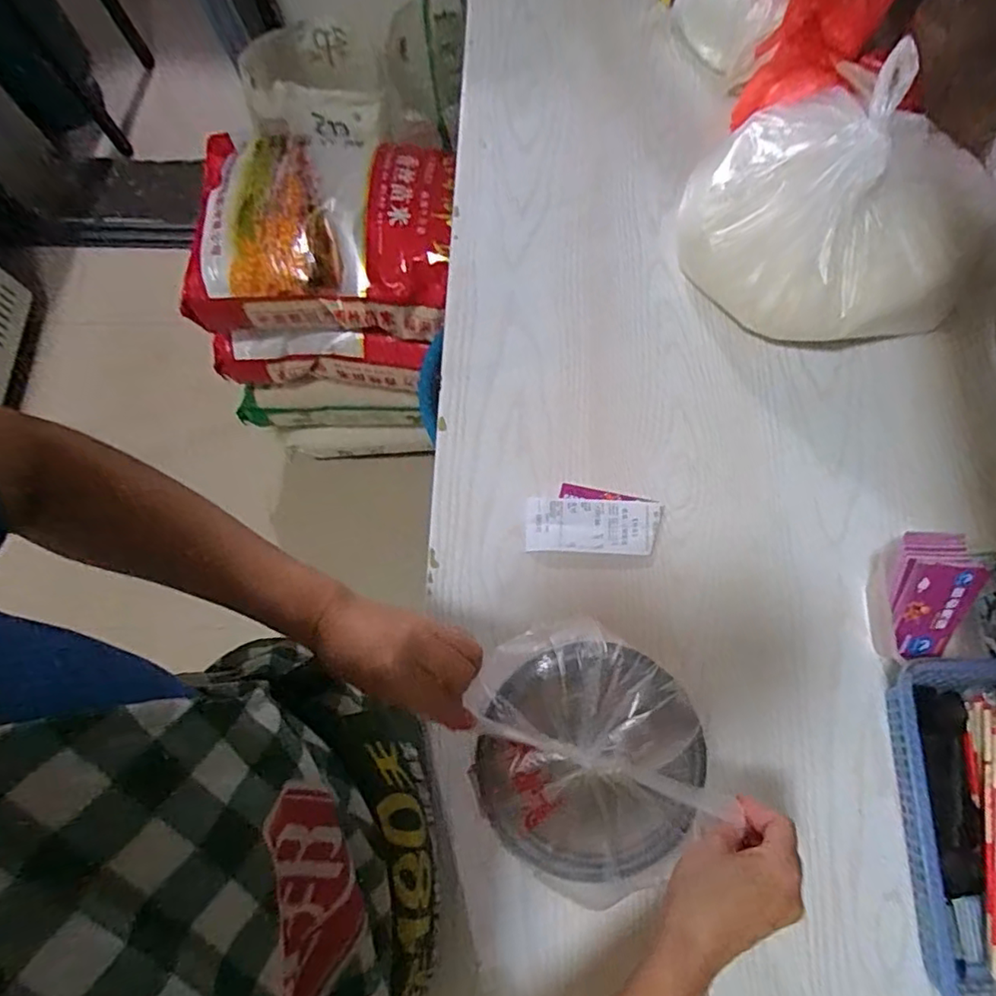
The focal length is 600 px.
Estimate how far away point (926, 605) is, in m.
0.494
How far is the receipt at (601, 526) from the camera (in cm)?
58.9
